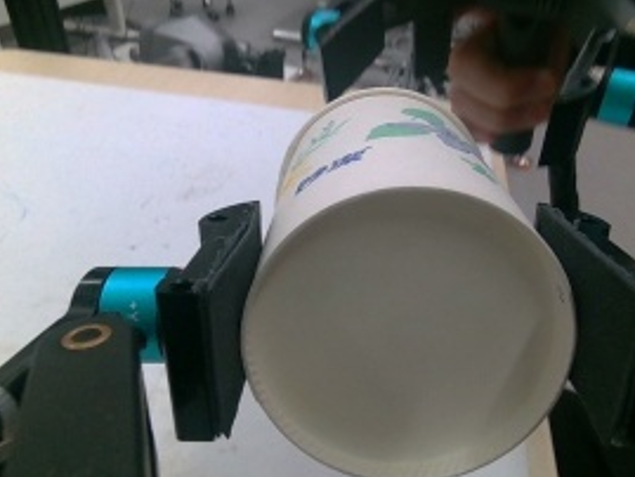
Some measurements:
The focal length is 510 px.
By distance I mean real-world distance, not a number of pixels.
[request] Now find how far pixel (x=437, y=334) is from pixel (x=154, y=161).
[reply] roughly 35.1 cm
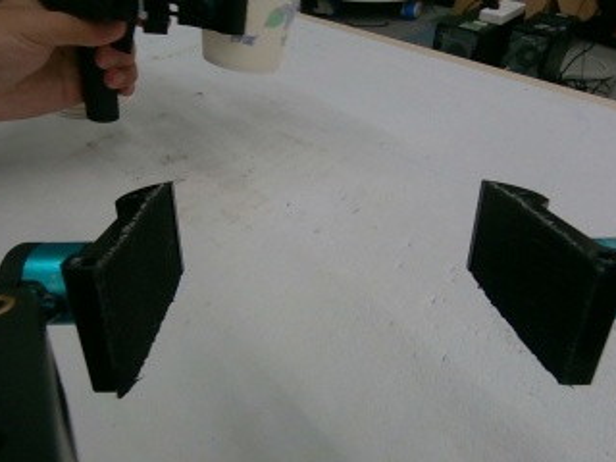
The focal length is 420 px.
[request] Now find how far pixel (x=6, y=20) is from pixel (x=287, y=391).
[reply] roughly 25.6 cm
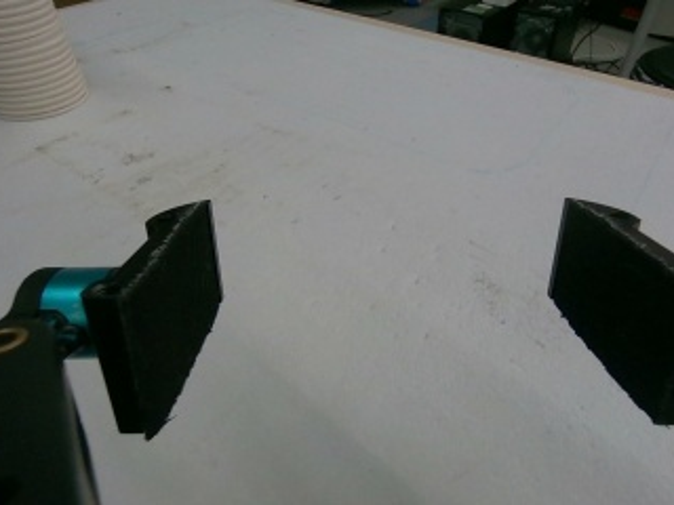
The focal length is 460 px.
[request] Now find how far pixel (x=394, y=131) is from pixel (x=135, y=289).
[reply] roughly 28.6 cm
